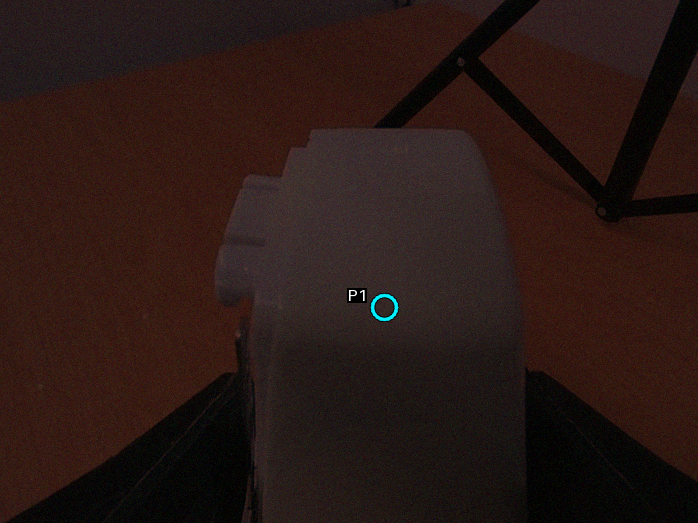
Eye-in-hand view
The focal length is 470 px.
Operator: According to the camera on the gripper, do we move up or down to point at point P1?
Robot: up
